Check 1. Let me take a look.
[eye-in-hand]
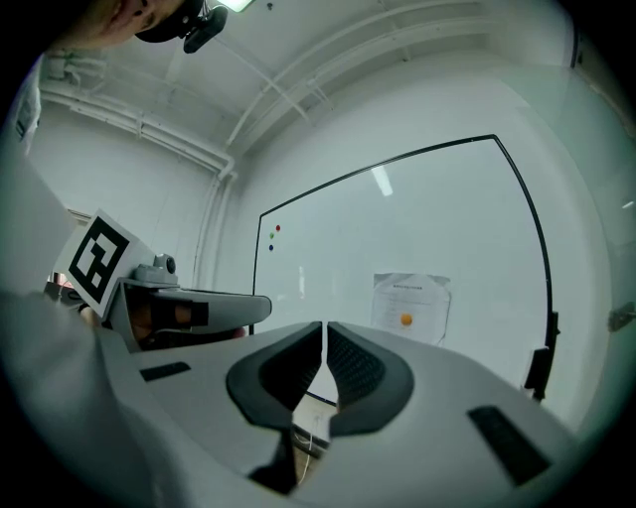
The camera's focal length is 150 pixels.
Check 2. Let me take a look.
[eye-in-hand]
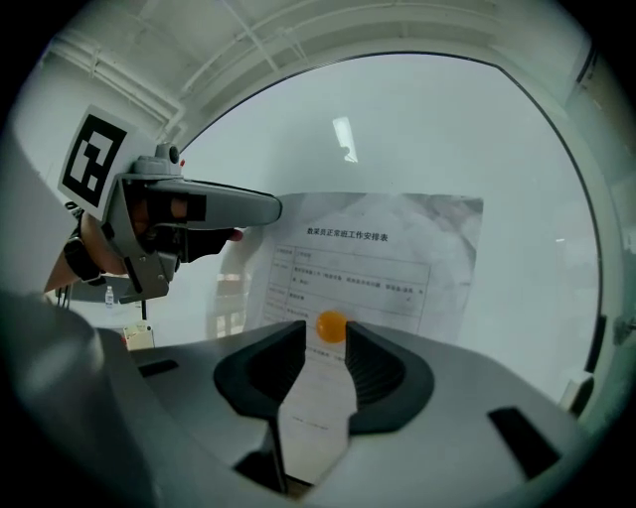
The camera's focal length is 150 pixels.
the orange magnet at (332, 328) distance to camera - 0.13 meters
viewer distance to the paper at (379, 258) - 0.13 meters
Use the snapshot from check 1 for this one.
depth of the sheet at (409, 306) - 0.35 meters
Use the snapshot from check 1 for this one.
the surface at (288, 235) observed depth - 0.68 meters
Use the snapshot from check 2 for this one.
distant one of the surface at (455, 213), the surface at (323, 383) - the surface at (323, 383)
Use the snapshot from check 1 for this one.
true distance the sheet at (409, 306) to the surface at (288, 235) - 0.55 meters
